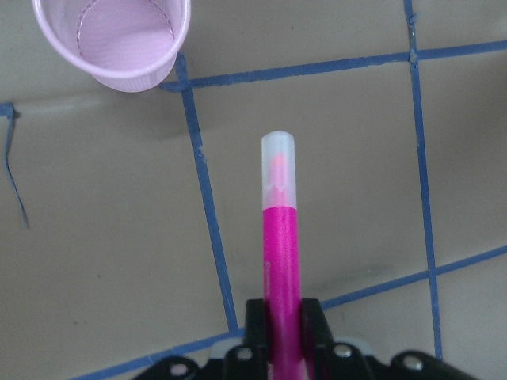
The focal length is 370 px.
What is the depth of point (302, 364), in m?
0.144
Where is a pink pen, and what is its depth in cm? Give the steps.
Pixel: (282, 283)
Edge pixels: (264, 256), (298, 255)
Apparent size = sqrt((298 - 264)^2 + (256 - 255)^2) = 34 px
Real size ≈ 1.5 cm
Distance = focal length * real size / apparent size = 370 * 1.5 / 34 = 16.3 cm
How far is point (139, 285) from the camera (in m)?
0.343
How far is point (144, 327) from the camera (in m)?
0.350
